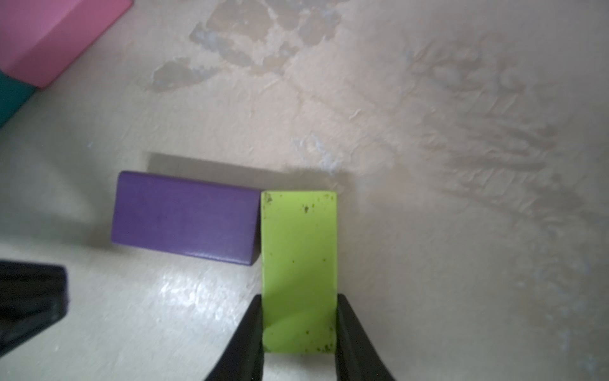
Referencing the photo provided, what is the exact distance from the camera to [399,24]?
0.099m

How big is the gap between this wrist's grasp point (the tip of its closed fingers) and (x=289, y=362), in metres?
0.027

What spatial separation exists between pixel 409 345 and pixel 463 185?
2.87 inches

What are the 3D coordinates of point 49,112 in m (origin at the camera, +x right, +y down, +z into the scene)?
(-0.127, -0.036, 0.107)

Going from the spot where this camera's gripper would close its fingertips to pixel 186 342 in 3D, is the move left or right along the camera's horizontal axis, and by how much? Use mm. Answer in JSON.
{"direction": "left", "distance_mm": 56}

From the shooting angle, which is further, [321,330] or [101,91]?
[101,91]

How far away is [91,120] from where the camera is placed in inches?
4.19

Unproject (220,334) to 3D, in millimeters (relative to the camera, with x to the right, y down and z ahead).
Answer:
(-39, 65, 103)

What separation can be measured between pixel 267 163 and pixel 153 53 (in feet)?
0.249

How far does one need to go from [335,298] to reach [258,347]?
3.3cm

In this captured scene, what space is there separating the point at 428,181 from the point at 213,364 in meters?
0.130

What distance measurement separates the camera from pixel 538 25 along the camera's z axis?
96 mm

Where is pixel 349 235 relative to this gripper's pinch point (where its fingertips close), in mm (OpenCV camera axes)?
(22, -30, 5)

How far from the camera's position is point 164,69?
0.343ft

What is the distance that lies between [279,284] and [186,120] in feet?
0.275

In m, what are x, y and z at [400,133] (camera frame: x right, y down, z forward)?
(0.046, -0.024, 0.099)

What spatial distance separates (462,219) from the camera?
3.84 inches

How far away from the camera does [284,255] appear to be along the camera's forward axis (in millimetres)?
86

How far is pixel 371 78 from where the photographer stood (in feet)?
0.326

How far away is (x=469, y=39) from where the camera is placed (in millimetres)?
97

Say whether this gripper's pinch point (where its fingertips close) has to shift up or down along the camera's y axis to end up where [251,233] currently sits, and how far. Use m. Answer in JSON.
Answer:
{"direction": "up", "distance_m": 0.034}

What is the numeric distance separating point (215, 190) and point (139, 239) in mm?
38

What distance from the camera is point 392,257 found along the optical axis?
0.325 feet

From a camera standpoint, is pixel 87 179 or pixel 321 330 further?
pixel 87 179
